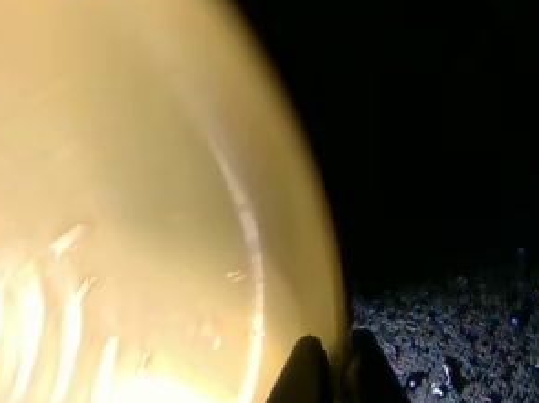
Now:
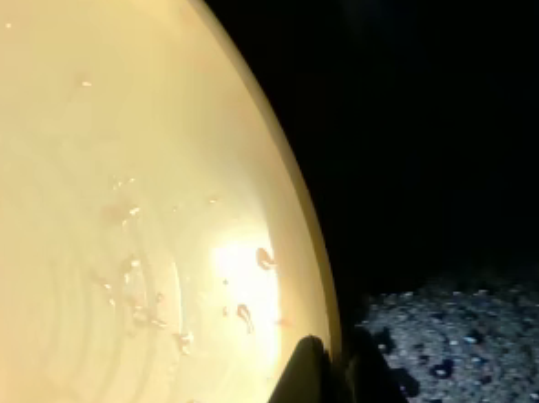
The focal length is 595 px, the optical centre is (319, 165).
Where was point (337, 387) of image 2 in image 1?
on the gripper
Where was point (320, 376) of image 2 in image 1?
on the gripper
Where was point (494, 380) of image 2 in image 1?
out of view
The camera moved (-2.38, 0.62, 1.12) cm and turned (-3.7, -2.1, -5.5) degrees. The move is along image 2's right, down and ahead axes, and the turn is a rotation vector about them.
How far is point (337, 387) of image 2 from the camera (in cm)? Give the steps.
Match in image 1: it moves with the camera, so can't triangulate
Depth ≈ 8.6 cm
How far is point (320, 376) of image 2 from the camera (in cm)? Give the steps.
Match in image 1: it moves with the camera, so can't triangulate
Depth ≈ 7.8 cm
